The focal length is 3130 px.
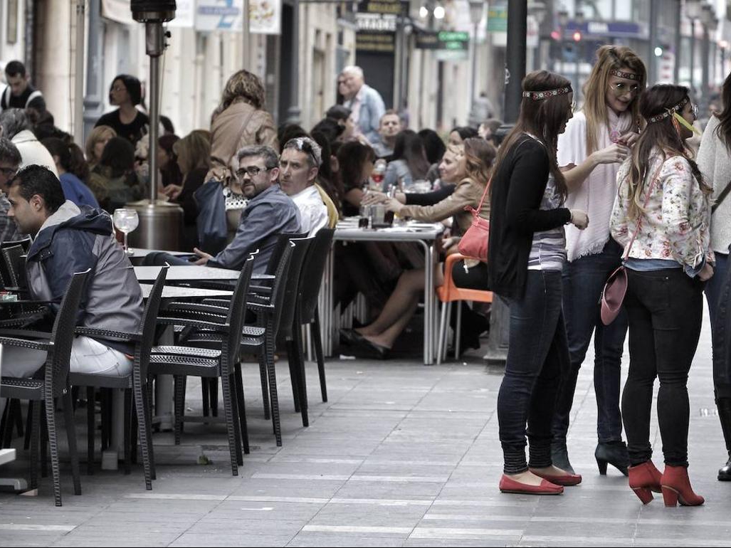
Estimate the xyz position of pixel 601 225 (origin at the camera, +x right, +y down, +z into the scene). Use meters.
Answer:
(1.06, -0.22, 14.14)

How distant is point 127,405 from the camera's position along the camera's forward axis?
14.8 m

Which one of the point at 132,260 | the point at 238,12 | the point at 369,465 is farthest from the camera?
the point at 238,12

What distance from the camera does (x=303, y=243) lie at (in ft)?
56.5

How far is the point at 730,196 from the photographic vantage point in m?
13.8

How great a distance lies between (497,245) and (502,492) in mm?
1225

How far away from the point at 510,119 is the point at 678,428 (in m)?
9.38

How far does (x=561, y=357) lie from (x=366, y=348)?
9.86m

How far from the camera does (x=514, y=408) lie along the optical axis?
528 inches

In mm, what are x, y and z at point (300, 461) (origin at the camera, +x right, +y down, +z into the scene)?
(-321, 919, 15340)

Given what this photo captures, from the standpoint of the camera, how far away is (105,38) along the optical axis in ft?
163

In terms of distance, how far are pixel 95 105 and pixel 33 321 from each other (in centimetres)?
1884

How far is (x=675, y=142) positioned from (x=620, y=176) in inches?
16.6

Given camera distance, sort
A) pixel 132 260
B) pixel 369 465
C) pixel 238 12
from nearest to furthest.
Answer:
pixel 369 465 < pixel 132 260 < pixel 238 12

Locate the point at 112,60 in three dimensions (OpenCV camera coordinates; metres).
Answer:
(-4.05, -3.43, 50.22)

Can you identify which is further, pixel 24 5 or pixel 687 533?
pixel 24 5

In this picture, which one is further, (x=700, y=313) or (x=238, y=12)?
(x=238, y=12)

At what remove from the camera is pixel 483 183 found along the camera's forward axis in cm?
2249

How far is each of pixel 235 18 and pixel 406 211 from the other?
1717cm

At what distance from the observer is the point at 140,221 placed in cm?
2184

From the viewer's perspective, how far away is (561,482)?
45.7ft

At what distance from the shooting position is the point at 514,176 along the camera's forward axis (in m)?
13.0
